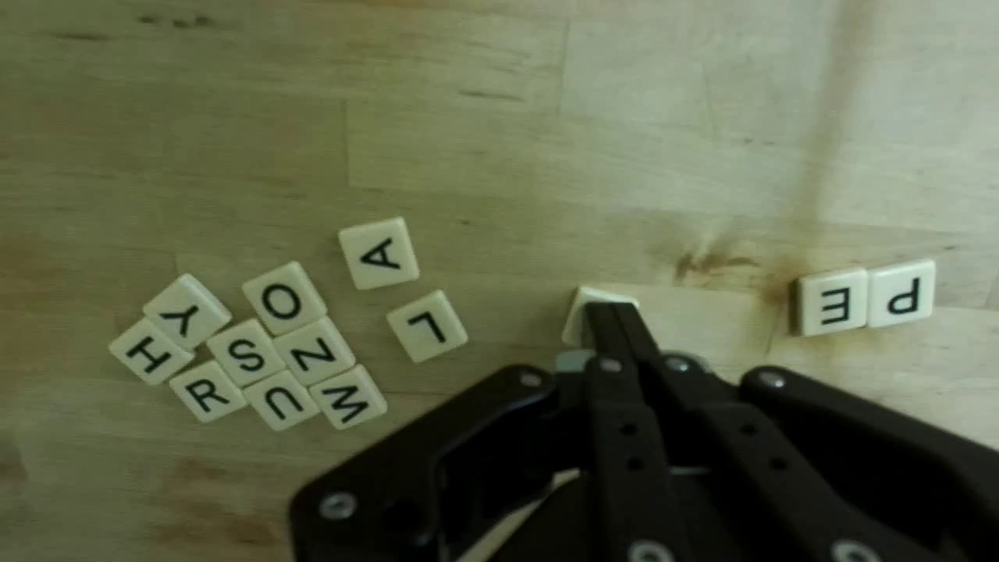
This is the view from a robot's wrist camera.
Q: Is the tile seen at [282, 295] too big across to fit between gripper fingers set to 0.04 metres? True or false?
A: false
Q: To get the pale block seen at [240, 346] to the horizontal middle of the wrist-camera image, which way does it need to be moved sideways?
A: right
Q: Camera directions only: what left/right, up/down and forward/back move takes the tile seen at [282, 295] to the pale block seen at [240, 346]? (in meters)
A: 0.015 to the left, 0.015 down and 0.006 forward
